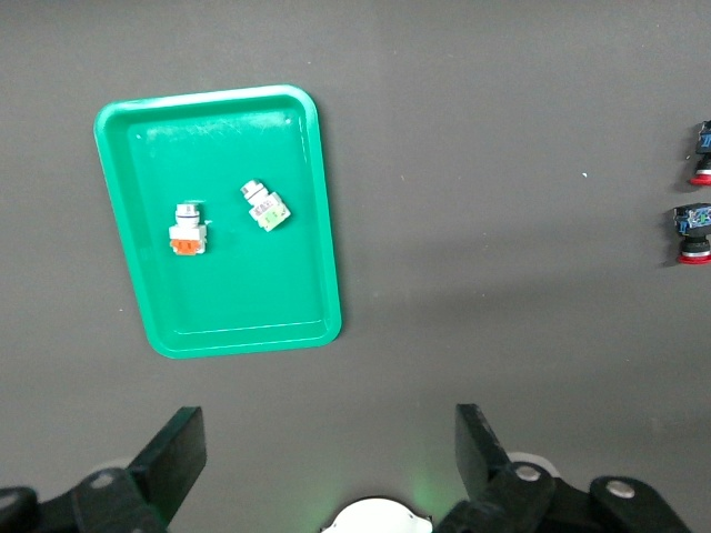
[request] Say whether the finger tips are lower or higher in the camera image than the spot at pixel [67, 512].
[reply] higher
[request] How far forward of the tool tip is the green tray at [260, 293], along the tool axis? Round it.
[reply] 17 in
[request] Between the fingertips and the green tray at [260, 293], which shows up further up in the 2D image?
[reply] the green tray at [260, 293]
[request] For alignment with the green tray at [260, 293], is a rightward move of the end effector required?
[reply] no
